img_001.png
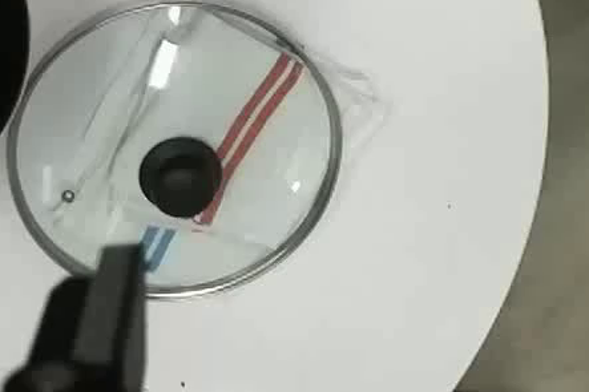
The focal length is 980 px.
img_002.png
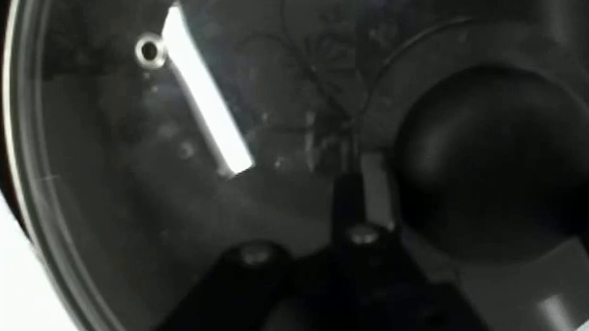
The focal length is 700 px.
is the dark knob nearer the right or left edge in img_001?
Left.
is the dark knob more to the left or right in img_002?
Right.
